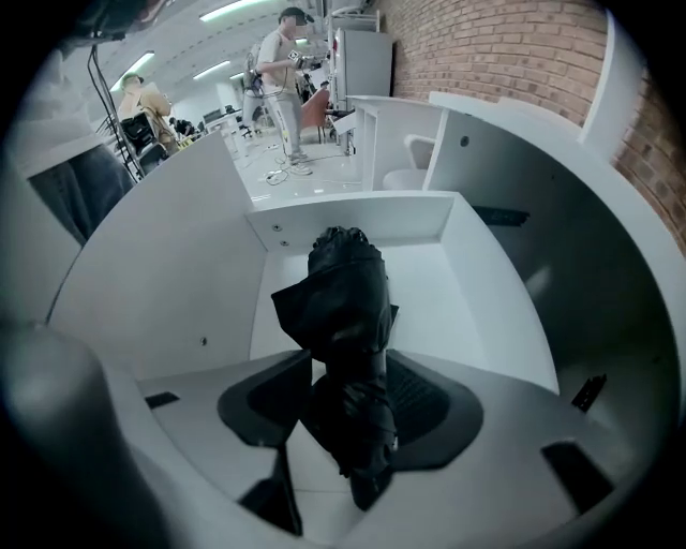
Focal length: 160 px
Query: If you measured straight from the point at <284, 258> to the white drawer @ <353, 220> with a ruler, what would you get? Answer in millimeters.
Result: 111 millimeters.
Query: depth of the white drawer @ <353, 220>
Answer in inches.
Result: 8.2 inches.
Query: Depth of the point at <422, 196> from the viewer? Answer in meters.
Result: 0.187 meters.
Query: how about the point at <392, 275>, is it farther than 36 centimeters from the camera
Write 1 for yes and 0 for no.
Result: 0
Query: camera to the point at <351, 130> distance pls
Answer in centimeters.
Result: 112.8 centimeters.
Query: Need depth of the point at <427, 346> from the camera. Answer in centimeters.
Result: 15.9 centimeters.
